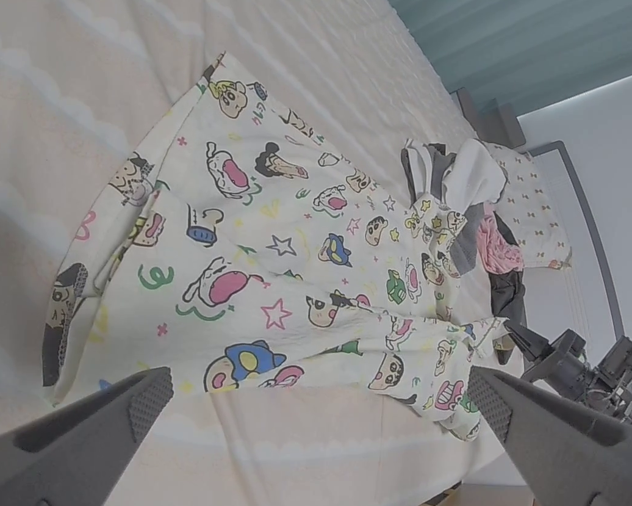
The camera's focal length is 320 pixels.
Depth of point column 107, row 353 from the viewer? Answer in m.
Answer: About 0.144 meters
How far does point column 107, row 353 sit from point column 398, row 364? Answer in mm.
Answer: About 293 millimeters
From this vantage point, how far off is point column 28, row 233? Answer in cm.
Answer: About 13.9 centimeters
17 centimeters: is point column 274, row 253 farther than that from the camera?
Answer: Yes
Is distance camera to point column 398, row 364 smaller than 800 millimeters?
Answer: Yes
